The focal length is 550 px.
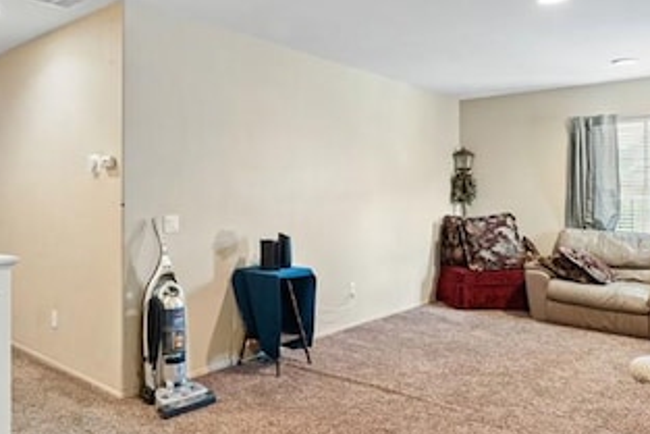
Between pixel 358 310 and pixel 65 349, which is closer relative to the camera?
pixel 65 349

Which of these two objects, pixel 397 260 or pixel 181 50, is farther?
pixel 397 260

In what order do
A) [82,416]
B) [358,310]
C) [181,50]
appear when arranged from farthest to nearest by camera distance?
1. [358,310]
2. [181,50]
3. [82,416]

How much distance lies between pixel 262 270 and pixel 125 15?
1957 millimetres

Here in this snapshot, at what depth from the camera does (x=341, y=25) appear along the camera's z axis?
3.96 meters

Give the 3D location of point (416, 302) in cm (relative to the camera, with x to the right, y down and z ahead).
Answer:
(96, 94, 640)

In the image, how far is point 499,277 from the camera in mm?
6402

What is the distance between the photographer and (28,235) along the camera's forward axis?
3.97 meters

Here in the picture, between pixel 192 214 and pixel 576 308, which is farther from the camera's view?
pixel 576 308

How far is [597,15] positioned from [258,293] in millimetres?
2964

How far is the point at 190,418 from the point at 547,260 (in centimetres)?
435

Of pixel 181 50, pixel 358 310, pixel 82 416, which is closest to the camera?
pixel 82 416

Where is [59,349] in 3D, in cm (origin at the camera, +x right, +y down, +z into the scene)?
(-193, 96, 373)

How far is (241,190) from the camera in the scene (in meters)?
4.05

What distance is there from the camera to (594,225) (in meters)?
6.48

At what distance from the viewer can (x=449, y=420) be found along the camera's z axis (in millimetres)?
3274

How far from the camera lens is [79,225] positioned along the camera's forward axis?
3.52m

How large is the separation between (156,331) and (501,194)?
511 centimetres

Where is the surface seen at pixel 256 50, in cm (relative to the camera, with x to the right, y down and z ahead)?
(-55, -129, 415)

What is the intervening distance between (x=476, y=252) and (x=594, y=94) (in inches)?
84.3

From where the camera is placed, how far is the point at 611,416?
3481mm

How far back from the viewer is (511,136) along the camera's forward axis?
7008 mm

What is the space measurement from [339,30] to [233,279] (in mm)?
2001
